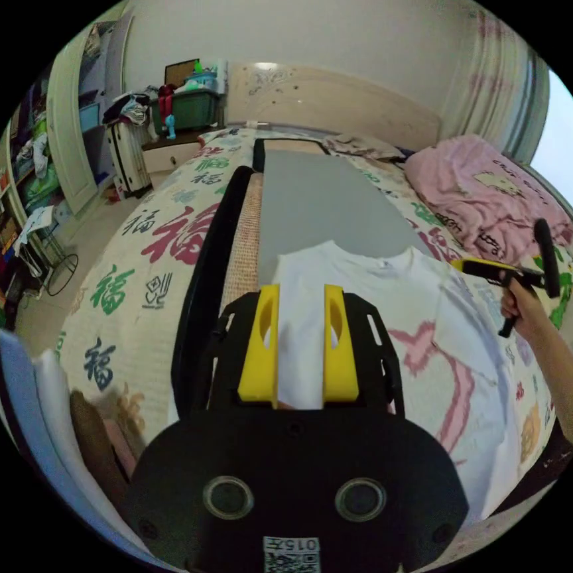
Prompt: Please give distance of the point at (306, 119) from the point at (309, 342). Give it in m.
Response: 1.902 meters

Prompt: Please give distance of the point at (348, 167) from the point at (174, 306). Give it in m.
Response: 0.993 meters

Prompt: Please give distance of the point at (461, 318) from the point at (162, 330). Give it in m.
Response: 0.613 meters

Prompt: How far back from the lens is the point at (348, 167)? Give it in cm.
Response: 82.4 centimeters

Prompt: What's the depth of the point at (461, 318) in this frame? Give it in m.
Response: 0.314 meters

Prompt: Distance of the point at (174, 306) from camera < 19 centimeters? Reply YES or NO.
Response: NO

